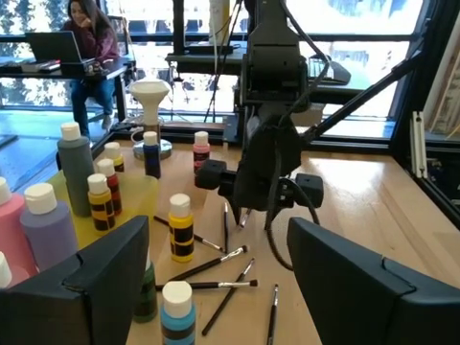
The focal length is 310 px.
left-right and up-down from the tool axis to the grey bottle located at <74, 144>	19.1 cm to the left and 6.4 cm down
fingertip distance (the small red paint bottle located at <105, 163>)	42.6 cm
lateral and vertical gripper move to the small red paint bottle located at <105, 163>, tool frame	14.7 cm to the left and 9.9 cm down
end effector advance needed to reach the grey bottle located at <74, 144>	37.5 cm
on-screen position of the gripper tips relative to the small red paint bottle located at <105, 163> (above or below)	below
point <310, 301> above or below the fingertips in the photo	below
